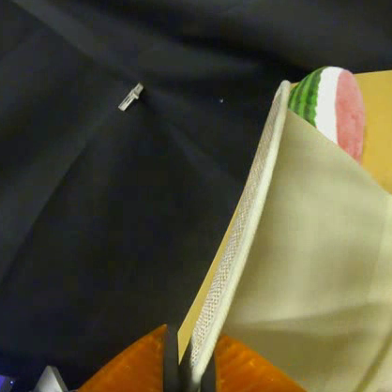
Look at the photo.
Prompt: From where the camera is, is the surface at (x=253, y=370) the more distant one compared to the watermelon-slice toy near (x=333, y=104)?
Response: no

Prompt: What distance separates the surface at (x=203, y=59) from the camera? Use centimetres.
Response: approximately 77.5 centimetres

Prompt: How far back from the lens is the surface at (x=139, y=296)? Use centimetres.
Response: approximately 92.5 centimetres

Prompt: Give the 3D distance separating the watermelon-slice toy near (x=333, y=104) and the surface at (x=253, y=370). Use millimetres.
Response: approximately 464 millimetres

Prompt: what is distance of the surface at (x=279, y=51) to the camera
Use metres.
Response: approximately 0.684 metres

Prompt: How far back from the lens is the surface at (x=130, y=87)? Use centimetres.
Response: approximately 86.9 centimetres

